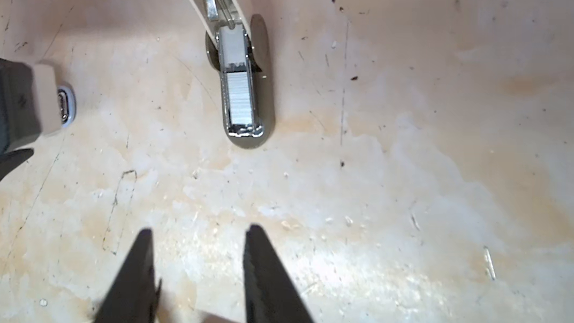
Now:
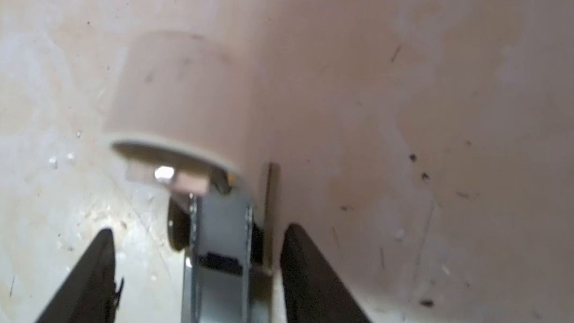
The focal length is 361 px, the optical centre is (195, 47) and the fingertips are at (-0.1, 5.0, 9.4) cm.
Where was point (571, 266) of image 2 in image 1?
[422, 35]
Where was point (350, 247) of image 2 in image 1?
[310, 59]
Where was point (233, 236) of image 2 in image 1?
[240, 51]
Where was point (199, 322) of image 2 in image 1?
[229, 106]
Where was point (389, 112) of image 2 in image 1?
out of view
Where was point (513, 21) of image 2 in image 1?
out of view
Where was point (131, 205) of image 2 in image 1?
[190, 71]
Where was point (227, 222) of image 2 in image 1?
[236, 43]
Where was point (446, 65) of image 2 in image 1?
out of view
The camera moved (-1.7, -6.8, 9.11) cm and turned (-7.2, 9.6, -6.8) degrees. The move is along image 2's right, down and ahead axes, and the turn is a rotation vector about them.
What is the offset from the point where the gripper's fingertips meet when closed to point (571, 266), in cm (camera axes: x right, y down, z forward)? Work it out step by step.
Same point in image 1: (422, 35)
Lens distortion: small
With the camera's turn undone = (422, 35) rotated by (7.2, -9.6, 6.8) degrees = (349, 14)
Shift in y = 14 - 266 = -252 px
Pixels from centre = 14 - 47 = -33 px
Depth = (focal length * move down - pixels from centre * move ahead) / shift = (361 * (-6.8) - (-33) * 9.11) / (-252) = (-2454.8 - (-300.63)) / (-252) = -2154.17 / (-252) = 8.5 cm
Right of the camera: about 8.9 cm
Down from the camera: about 4.9 cm
Offset = (right, down, depth) - fingertips = (8.9, 4.9, 8.5) - (-0.1, 5.0, 9.4) = (9.0, -0.1, -0.9) cm
If I closed now, would that point be between the fingertips? no
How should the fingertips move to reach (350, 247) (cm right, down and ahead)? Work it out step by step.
Same point in image 1: (310, 59)
Lens distortion: small
With the camera's turn undone = (310, 59) rotated by (7.2, -9.6, 6.8) degrees = (247, 24)
Shift in y = 24 - 247 = -223 px
Pixels from centre = 24 - 47 = -23 px
Depth = (focal length * move down - pixels from centre * move ahead) / shift = (361 * (-6.8) - (-23) * 9.11) / (-223) = (-2454.8 - (-209.53)) / (-223) = -2245.27 / (-223) = 10.1 cm
Right of the camera: about 4.3 cm
Down from the camera: about 5.3 cm
Offset = (right, down, depth) - fingertips = (4.3, 5.3, 10.1) - (-0.1, 5.0, 9.4) = (4.4, 0.3, 0.7) cm
If I closed now, would that point be between the fingertips? maybe
